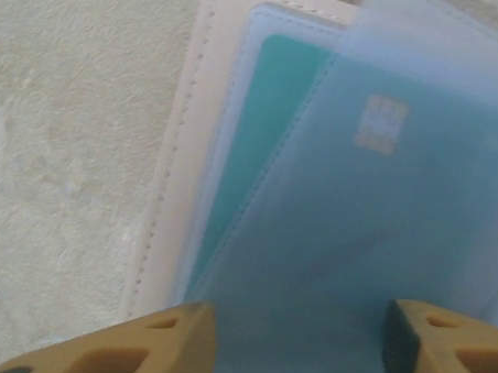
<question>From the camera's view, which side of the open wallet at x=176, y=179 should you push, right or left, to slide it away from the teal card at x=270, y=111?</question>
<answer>Right</answer>
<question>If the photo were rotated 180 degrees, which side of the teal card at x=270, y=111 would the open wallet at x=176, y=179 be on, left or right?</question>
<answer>Right</answer>
